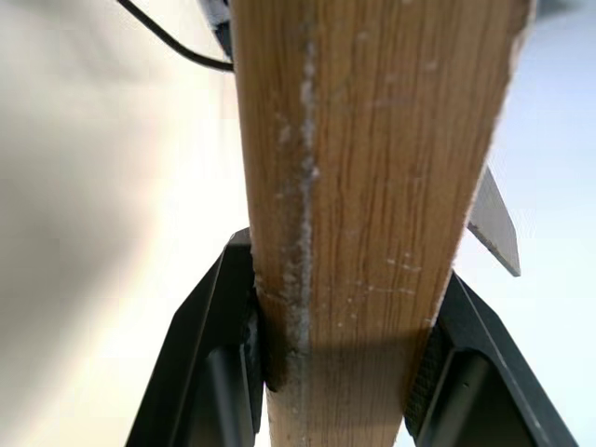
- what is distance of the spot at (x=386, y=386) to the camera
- The camera is 0.068 meters from the spot at (x=386, y=386).
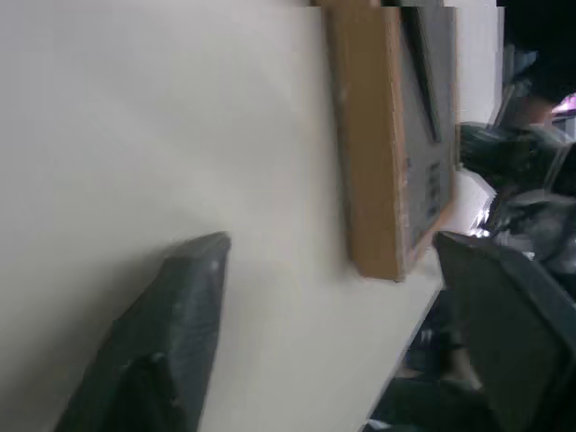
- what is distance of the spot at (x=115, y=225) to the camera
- The camera is 0.079 meters from the spot at (x=115, y=225).
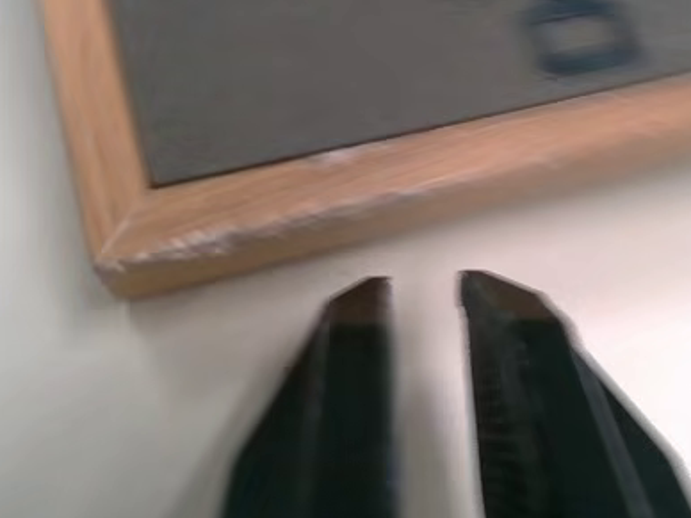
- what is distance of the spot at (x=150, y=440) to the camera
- The camera is 0.104 meters from the spot at (x=150, y=440).
